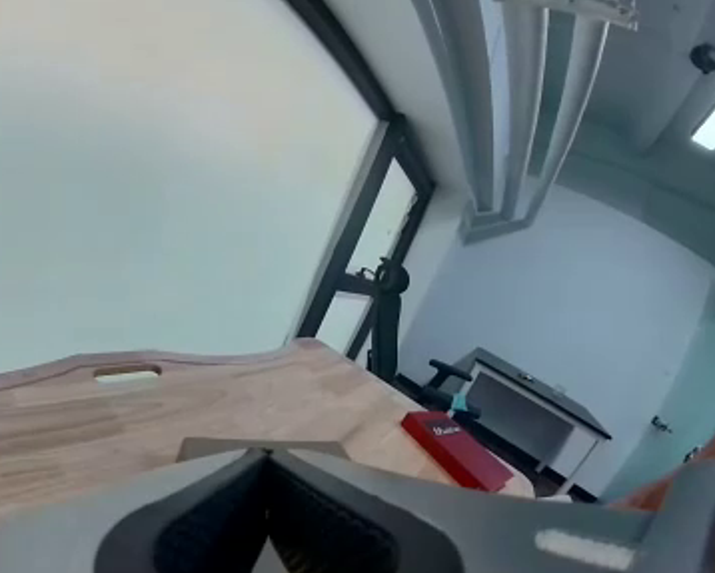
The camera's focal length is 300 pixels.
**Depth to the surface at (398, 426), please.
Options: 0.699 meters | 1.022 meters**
0.699 meters

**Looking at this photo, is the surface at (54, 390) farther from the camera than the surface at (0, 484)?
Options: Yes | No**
Yes

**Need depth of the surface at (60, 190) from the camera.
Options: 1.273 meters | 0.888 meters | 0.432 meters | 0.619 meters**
0.432 meters

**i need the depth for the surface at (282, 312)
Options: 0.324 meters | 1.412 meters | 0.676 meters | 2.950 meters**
1.412 meters

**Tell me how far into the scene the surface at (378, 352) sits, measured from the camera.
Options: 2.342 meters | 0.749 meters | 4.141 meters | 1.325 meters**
1.325 meters

